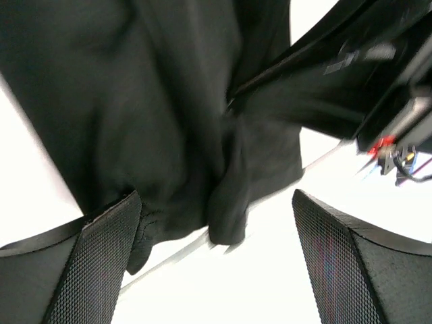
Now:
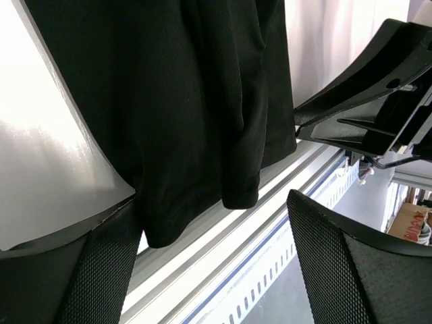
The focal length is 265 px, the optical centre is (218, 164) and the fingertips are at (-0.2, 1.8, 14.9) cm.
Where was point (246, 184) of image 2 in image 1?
[232, 221]
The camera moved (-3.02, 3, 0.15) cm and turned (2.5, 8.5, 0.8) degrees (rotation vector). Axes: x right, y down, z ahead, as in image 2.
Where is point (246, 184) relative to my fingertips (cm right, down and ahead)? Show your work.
In image 1: (232, 221)
Lens distortion: small
Without the rotation = (232, 221) rotated by (-2.5, -8.5, -0.8) degrees = (193, 234)
Parallax in x = 193 - 246 = -53 px
Pixels from centre = 193 - 218 = -25 px
Depth = (focal length * move right - pixels from centre * move ahead) / parallax = (265 * (-3.02) - (-25) * 0.15) / (-53) = (-800.3 - (-3.75)) / (-53) = -796.55 / (-53) = 15.0 cm
Right of the camera = (x - centre x) * depth / focal length = (246 - 218) * 15.0 / 265 = 1.6 cm
Down from the camera = (y - centre y) * depth / focal length = (184 - 164) * 15.0 / 265 = 1.1 cm
From the fingertips = (right, down, depth) - fingertips = (1.6, 1.1, 15.0) - (-0.2, 1.8, 14.9) = (1.8, -0.7, 0.1) cm
Is that point where the fingertips would close? maybe
